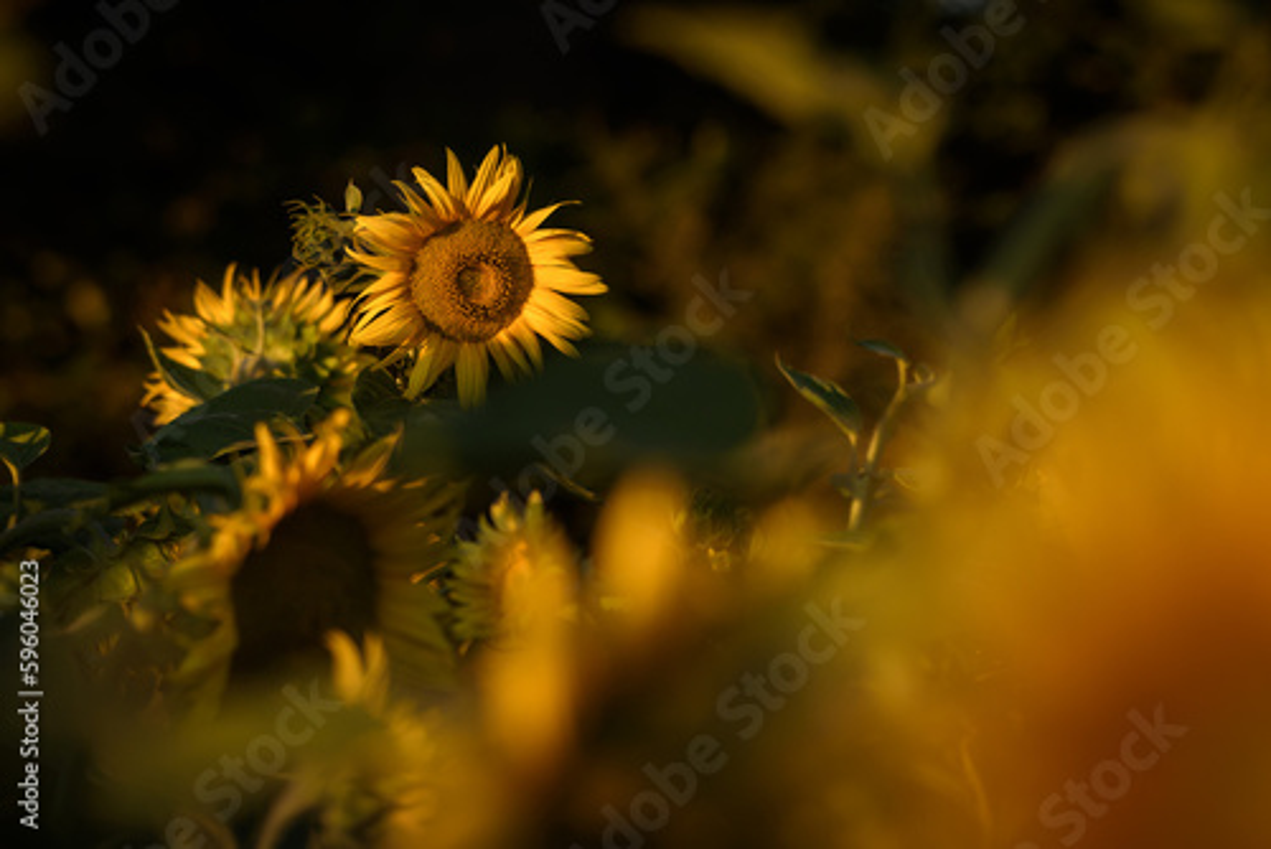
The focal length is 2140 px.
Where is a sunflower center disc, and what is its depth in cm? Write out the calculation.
Pixel: (471, 280)
Opposite edges: (428, 324), (519, 237)
Apparent size = √((519 − 428)² + (324 − 237)²) = 126 px
Physical size ≈ 9.3 cm
Distance from the camera = focal length × physical size ÷ apparent size = 2140 × 9.3 ÷ 126 = 158.0 cm
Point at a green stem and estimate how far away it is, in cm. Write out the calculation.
Pixel: (878, 451)
Opposite edges: (850, 532), (906, 364)
Apparent size = √((906 − 850)² + (532 − 364)²) = 177 px
Physical size ≈ 11.8 cm
Distance from the camera = focal length × physical size ÷ apparent size = 2140 × 11.8 ÷ 177 = 142.7 cm
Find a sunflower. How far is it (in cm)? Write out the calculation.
Pixel: (321, 568)
Opposite edges: (191, 608), (453, 524)
Apparent size = √((453 − 191)² + (608 − 524)²) = 275 px
Physical size ≈ 16.1 cm
Distance from the camera = focal length × physical size ÷ apparent size = 2140 × 16.1 ÷ 275 = 125.3 cm
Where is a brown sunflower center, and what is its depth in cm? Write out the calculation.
Pixel: (303, 588)
Opposite edges: (242, 672), (354, 517)
Apparent size = √((354 − 242)² + (672 − 517)²) = 191 px
Physical size ≈ 11.0 cm
Distance from the camera = focal length × physical size ÷ apparent size = 2140 × 11.0 ÷ 191 = 123.2 cm
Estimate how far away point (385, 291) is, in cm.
155.6
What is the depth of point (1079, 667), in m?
0.944
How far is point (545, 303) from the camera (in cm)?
161.5
